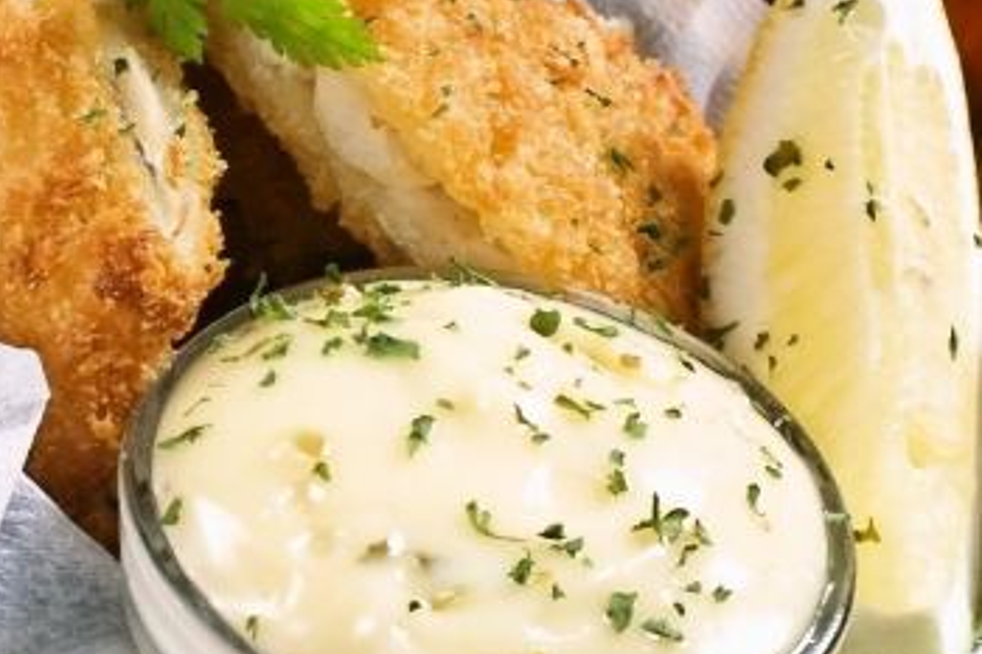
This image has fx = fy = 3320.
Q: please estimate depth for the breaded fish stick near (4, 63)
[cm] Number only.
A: 34.8
